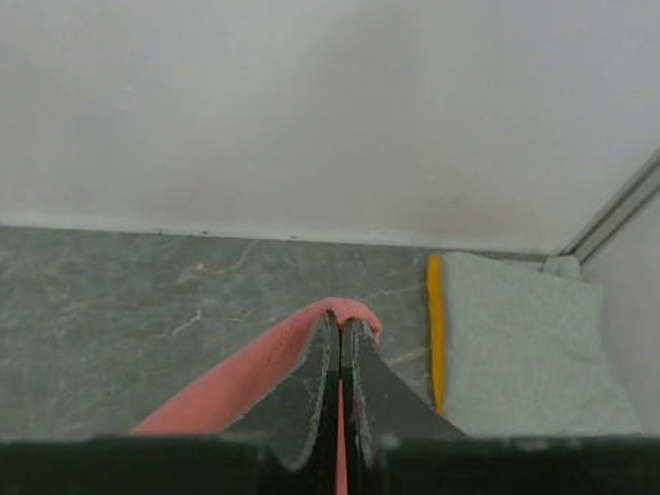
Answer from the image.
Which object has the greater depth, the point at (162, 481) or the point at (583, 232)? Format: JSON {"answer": "point at (583, 232)"}
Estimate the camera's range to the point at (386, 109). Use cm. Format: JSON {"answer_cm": 56.6}
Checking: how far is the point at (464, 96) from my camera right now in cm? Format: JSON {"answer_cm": 56.1}
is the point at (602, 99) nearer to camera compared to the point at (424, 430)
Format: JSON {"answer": false}
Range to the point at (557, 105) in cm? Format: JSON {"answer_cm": 57.7}
